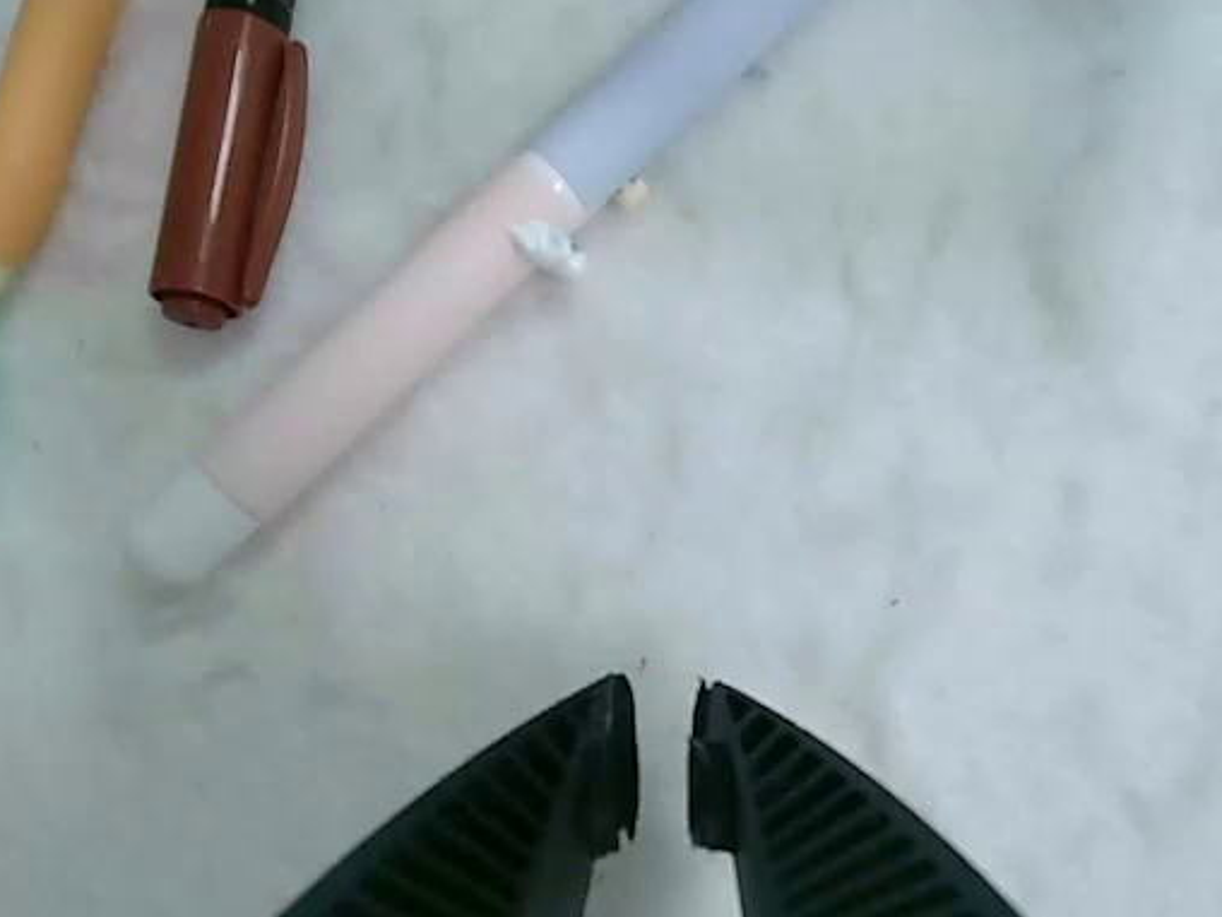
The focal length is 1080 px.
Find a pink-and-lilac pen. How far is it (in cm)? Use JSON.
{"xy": [708, 42], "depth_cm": 16.4}
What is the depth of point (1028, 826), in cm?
16.5
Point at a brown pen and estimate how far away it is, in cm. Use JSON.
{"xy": [246, 87], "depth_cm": 16.1}
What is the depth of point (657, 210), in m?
0.172
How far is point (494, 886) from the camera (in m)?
0.102
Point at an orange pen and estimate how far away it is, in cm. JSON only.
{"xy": [61, 42], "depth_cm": 16.4}
